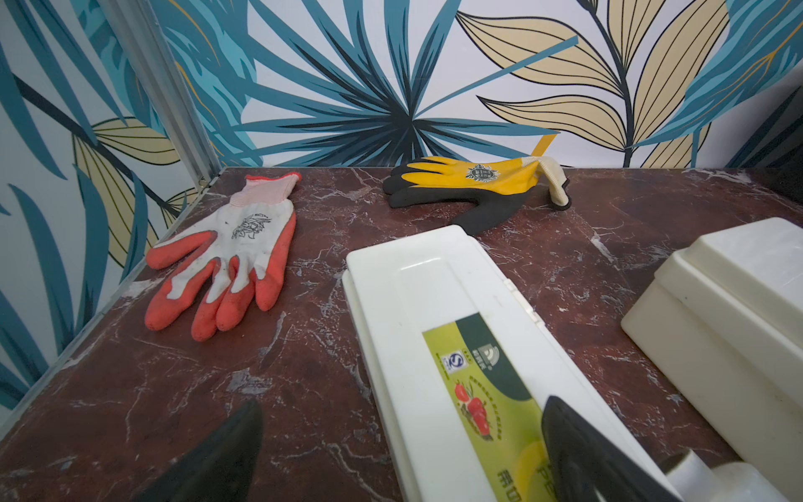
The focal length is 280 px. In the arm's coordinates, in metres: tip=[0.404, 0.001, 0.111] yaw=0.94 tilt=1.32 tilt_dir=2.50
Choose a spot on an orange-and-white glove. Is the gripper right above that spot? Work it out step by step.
Orange-and-white glove: at (238, 241)
Spot straight below the gripper: (399, 421)
Error right in the picture ~ -0.159 m
Error up in the picture ~ 0.180 m
Picture right, in the arm's axes = (cos(yaw), sin(yaw)) = (cos(0.94), sin(0.94)) = (0.590, 0.808)
Picture up, in the arm's axes = (-sin(yaw), cos(yaw)) = (-0.808, 0.590)
Move = error right * picture right + error up * picture up = -0.159 * (0.590, 0.808) + 0.180 * (-0.808, 0.590) = (-0.239, -0.022) m
New position = tip + move = (0.404, 0.001) + (-0.239, -0.022) = (0.165, -0.021) m
Distance to move = sqrt((-0.239)**2 + (-0.022)**2) = 0.240 m
Lined up (within 0.02 m)? 0.240 >= 0.02, so no
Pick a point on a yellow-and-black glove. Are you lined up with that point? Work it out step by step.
Yellow-and-black glove: at (494, 185)
Spot straight below the gripper: (399, 421)
Error right in the picture ~ 0.109 m
Error up in the picture ~ 0.243 m
Picture right, in the arm's axes = (cos(yaw), sin(yaw)) = (cos(0.94), sin(0.94)) = (0.590, 0.808)
Picture up, in the arm's axes = (-sin(yaw), cos(yaw)) = (-0.808, 0.590)
Move = error right * picture right + error up * picture up = 0.109 * (0.590, 0.808) + 0.243 * (-0.808, 0.590) = (-0.132, 0.231) m
New position = tip + move = (0.404, 0.001) + (-0.132, 0.231) = (0.272, 0.232) m
Distance to move = sqrt((-0.132)**2 + 0.231**2) = 0.266 m
Lined up (within 0.02 m)? 0.266 >= 0.02, so no
